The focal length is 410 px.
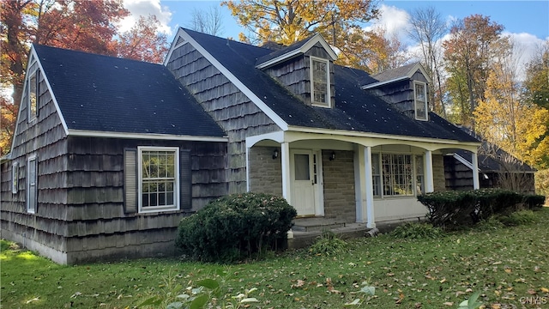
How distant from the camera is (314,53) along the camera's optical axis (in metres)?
11.0

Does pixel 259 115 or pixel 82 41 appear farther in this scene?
pixel 82 41

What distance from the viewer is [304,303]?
16.3 feet

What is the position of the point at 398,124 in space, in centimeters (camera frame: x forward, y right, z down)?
(1257, 382, -94)

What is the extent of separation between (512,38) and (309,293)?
76.6 feet

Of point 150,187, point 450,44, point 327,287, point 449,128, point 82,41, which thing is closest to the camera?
point 327,287

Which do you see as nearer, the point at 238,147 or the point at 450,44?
the point at 238,147

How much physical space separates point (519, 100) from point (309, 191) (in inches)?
657

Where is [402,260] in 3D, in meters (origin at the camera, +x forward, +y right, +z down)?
(6.93, 2.18, 1.80)

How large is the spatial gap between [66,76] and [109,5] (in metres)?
13.6

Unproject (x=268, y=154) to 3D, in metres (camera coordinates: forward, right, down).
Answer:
(10.60, -0.15, 0.01)

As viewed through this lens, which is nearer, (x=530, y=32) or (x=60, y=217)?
(x=60, y=217)

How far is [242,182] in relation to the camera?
10.3m

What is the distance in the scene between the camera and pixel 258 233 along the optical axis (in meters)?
8.02

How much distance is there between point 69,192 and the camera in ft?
27.6

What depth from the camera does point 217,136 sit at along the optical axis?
35.0 ft

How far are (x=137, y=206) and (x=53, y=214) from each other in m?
1.88

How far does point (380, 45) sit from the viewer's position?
1008 inches

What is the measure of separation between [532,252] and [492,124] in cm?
1712

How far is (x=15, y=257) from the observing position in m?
9.76

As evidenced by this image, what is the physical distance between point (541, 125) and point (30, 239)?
24.9 meters

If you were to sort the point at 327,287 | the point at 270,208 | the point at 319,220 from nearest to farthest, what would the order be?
the point at 327,287 → the point at 270,208 → the point at 319,220

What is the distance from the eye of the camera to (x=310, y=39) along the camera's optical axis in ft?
35.3
